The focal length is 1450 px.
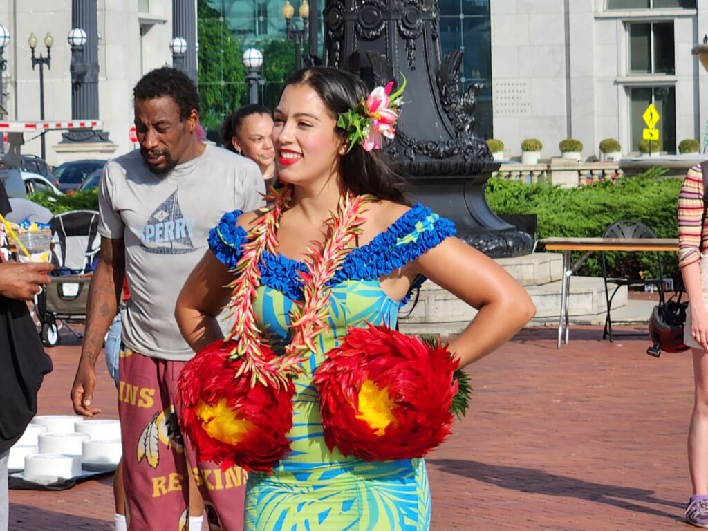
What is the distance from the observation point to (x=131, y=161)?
553 cm

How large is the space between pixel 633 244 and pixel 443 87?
327 centimetres

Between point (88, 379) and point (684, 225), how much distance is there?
9.51ft

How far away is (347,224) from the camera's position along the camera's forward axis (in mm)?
3779

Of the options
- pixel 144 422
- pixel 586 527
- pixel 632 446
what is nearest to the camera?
pixel 144 422

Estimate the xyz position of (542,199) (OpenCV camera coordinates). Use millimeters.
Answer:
(2818, -988, 21625)

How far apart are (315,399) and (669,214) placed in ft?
54.7

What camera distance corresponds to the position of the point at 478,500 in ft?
24.8

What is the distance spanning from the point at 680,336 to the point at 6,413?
11.9 feet

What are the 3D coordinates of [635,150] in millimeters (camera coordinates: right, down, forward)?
(11652, -4773, 59938)

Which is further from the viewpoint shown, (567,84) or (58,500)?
(567,84)

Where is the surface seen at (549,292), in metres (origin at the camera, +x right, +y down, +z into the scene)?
(2.12, 0.30, 15.66)

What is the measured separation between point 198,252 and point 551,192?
17282 millimetres

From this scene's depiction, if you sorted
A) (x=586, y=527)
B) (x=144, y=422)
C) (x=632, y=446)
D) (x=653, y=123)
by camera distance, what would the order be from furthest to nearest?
(x=653, y=123) → (x=632, y=446) → (x=586, y=527) → (x=144, y=422)

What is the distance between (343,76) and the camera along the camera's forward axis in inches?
153

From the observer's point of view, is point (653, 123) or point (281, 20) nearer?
point (653, 123)

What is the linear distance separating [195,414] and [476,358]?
2.49ft

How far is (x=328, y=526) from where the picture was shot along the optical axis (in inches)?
145

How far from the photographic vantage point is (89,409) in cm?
528

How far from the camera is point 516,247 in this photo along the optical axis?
52.3 feet

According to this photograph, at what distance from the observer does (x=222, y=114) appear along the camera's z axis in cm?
7288

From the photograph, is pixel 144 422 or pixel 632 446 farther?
pixel 632 446

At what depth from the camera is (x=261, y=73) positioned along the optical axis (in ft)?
233
